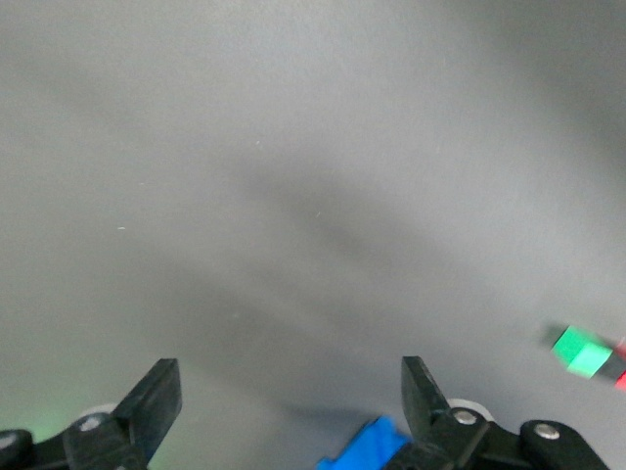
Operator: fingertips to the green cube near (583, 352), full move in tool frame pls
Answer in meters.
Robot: The hand-frame displacement from the fingertips to the green cube near (583, 352) is 0.327 meters right, 0.097 meters down and 0.274 meters forward.
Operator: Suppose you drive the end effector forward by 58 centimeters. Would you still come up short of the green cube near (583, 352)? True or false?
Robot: False.
